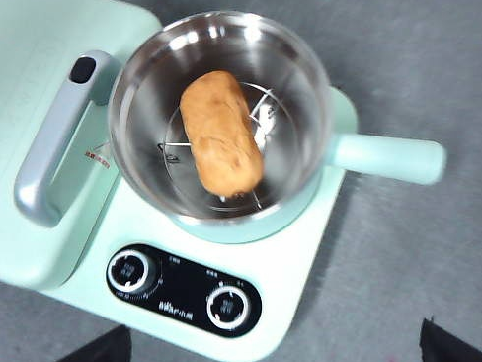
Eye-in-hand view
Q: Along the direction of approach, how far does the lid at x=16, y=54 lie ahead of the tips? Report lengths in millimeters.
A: 302 mm
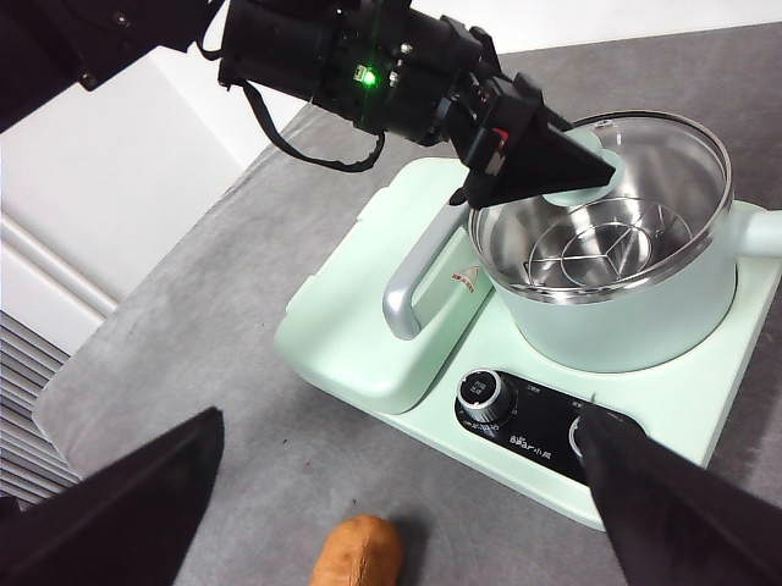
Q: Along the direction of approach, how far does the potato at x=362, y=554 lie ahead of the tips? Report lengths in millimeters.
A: 181 mm
